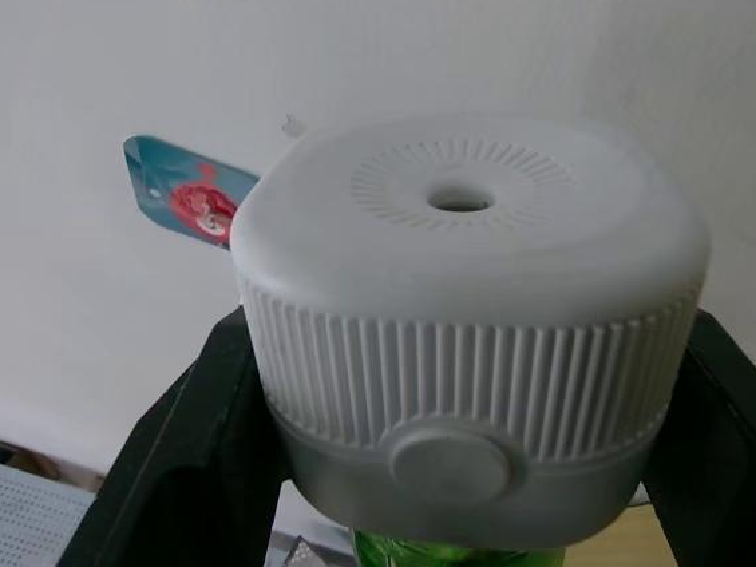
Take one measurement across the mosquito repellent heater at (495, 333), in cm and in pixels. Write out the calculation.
Physical span ≈ 5.2 cm
Edges: (256, 360), (695, 311)
Span in pixels = √((695 − 256)² + (360 − 311)²) = 442 px
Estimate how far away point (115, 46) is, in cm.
20.6
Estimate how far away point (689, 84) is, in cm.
16.5
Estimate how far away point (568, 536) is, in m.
0.07
